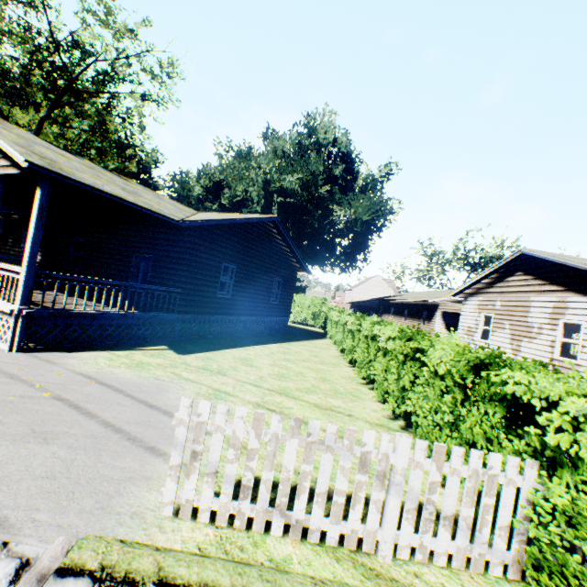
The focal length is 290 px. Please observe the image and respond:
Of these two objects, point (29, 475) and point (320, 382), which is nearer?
point (29, 475)

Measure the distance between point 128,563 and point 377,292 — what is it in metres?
70.3

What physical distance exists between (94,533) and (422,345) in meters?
5.76

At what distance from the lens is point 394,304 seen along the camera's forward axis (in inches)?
1549

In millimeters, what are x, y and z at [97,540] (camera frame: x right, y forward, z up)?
(-1772, 2656, -2237)

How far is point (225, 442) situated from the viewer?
482 centimetres

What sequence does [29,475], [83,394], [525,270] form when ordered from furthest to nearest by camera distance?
[525,270], [83,394], [29,475]

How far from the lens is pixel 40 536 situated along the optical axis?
2.67 metres

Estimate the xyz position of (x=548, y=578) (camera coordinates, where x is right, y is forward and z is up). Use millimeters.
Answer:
(2493, 2875, -2790)

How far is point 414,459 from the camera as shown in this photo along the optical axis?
3.07m

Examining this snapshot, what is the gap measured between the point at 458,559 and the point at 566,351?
22176mm

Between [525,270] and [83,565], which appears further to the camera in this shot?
[525,270]

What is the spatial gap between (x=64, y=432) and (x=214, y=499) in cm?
281

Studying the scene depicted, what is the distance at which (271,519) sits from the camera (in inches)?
122

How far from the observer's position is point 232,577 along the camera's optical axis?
250cm

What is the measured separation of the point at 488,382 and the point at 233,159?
4351 centimetres

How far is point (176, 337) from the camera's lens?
38.5 ft

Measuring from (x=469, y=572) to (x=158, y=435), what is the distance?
14.4ft

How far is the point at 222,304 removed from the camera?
1398 cm

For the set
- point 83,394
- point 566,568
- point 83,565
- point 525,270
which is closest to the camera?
point 83,565

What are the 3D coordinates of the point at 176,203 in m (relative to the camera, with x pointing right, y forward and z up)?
(-6.55, 16.44, 5.06)

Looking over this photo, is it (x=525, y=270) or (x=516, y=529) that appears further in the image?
(x=525, y=270)

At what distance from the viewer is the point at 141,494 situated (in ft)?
11.1
